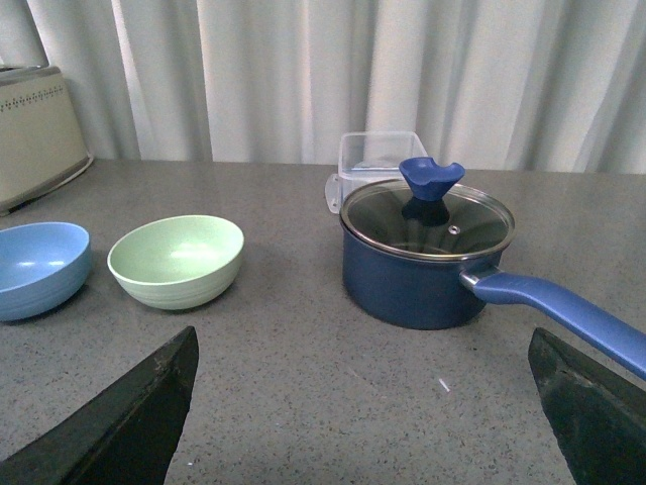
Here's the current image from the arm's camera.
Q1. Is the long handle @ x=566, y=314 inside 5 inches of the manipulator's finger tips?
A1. nope

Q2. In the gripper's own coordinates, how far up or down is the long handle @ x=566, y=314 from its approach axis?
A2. Shift 97 millimetres down.

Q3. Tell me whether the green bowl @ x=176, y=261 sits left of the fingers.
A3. yep

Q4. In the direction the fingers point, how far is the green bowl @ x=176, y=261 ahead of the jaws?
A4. 314 millimetres or so.

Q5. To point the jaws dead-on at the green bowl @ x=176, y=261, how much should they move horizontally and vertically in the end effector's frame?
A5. Shift 178 millimetres left and 175 millimetres down.

